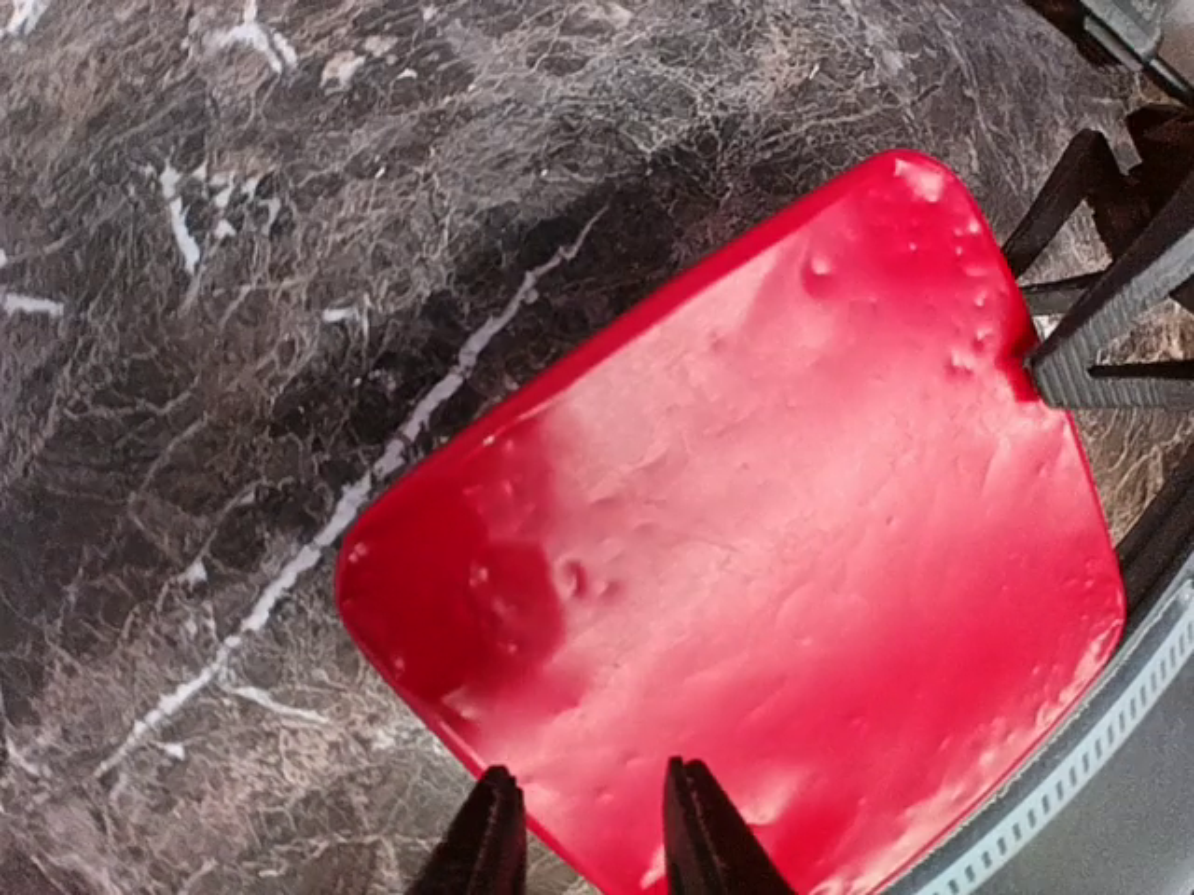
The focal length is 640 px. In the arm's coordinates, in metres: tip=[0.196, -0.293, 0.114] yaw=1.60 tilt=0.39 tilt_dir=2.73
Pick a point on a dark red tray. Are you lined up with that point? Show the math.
Dark red tray: pixel (780, 539)
Where the gripper would land: (564, 693)
Offset right in the image: about 0.048 m
Offset up in the image: about 0.031 m
Image right, in the arm's axes = (cos(yaw), sin(yaw)) = (cos(1.60), sin(1.60)) = (-0.029, 1.000)
Image up, in the arm's axes = (-sin(yaw), cos(yaw)) = (-1.000, -0.029)
Move = offset right * image right + offset up * image up = 0.048 * (-0.029, 1.000) + 0.031 * (-1.000, -0.029) = (-0.032, 0.047) m
Target = tip + move = (0.196, -0.293) + (-0.032, 0.047) = (0.164, -0.246) m
Distance to move = sqrt((-0.032)^2 + 0.047^2) = 0.057 m
Lined up (within 0.02 m)? 0.057 >= 0.02, so no
